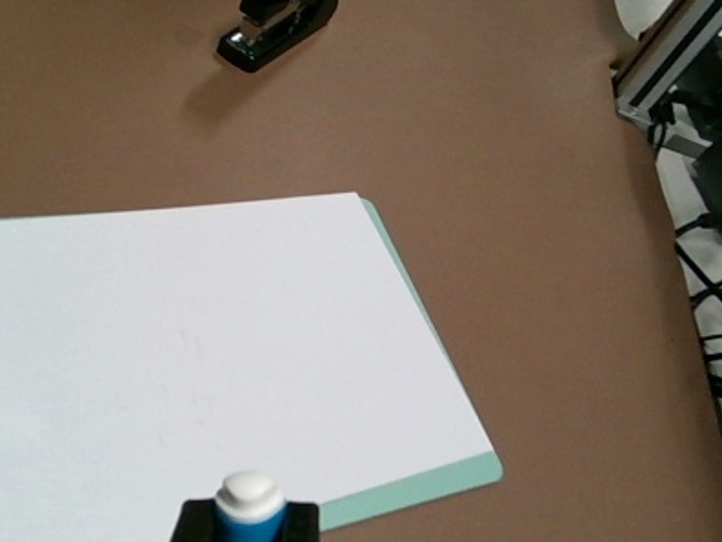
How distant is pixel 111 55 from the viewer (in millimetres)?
524

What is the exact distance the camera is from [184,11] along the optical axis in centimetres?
59.0

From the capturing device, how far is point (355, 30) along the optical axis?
666 millimetres

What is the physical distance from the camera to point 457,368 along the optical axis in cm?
46.2

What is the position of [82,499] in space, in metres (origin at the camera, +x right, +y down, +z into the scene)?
(-0.133, 0.109, 0.322)

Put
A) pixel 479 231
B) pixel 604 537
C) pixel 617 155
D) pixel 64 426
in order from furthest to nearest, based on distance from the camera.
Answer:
pixel 617 155 → pixel 479 231 → pixel 604 537 → pixel 64 426

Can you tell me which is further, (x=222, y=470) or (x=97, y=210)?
(x=97, y=210)

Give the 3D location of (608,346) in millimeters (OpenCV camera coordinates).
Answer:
(180, 56, 529)

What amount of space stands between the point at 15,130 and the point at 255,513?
392 millimetres

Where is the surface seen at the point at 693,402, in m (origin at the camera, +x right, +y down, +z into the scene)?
(0.240, 0.096, 0.526)

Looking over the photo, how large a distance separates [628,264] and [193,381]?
38.4cm

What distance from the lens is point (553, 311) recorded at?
1.733ft

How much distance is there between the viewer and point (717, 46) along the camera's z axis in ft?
2.646

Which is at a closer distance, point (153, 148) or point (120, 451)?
point (120, 451)

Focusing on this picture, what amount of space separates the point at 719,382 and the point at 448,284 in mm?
224

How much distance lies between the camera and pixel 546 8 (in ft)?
2.753

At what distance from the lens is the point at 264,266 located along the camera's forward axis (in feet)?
1.482

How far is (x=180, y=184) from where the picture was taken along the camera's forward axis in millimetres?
469

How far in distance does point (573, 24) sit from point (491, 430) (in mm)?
574

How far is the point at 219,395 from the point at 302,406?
0.049m

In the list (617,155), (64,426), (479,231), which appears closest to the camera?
(64,426)

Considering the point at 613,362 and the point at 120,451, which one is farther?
the point at 613,362

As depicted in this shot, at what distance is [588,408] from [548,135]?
0.949 ft
